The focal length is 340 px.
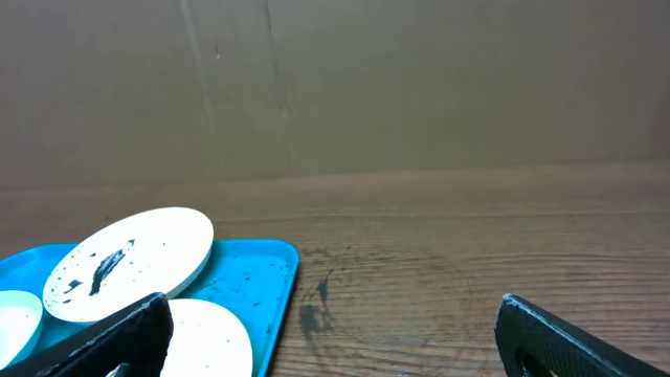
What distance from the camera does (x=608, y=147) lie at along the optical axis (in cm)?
55.4

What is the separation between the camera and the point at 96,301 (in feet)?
1.22

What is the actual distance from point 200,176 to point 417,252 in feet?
1.54

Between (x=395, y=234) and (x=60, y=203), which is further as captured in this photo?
(x=60, y=203)

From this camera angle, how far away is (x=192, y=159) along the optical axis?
665 mm

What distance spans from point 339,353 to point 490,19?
0.50m

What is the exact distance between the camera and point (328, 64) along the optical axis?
0.56 metres

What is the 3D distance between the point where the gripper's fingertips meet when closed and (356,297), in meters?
0.27

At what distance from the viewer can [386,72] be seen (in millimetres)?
551

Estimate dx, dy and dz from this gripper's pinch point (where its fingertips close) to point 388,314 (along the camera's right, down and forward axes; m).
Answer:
(0.054, 0.086, 0.228)

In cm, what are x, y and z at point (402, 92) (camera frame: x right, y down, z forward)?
(11.7, -15.6, 56.1)

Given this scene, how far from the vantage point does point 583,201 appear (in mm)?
460

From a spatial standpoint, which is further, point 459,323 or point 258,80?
point 258,80

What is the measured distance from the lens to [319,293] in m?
0.36

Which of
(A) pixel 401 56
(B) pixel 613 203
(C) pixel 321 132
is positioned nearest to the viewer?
(B) pixel 613 203

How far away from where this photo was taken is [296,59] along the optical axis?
56.2cm

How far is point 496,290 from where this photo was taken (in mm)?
334

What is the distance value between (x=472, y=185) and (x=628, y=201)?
0.19 meters

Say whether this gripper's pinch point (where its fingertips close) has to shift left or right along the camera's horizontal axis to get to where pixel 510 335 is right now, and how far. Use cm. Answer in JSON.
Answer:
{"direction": "right", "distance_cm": 4.6}

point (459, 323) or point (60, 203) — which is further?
point (60, 203)

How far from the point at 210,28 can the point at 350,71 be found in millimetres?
241

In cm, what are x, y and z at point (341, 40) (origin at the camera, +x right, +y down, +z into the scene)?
(1.6, -23.4, 54.0)

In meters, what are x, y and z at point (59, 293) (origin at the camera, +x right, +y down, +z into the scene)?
(-0.301, 0.118, 0.371)

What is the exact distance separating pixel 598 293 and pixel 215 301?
37.8cm

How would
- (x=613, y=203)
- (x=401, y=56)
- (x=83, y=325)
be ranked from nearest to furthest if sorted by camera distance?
(x=83, y=325)
(x=613, y=203)
(x=401, y=56)

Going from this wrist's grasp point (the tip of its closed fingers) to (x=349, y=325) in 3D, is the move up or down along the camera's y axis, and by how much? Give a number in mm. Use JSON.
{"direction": "down", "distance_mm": 94}

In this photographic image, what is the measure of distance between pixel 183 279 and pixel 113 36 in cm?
48.1
